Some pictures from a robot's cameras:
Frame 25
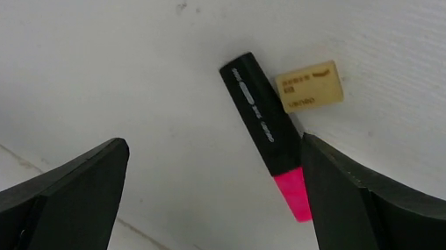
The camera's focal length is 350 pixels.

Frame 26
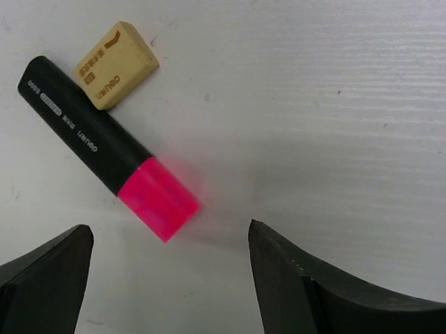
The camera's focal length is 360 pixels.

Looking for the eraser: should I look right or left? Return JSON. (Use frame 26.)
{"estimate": "left"}

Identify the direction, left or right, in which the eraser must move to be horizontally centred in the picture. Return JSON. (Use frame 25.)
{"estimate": "left"}

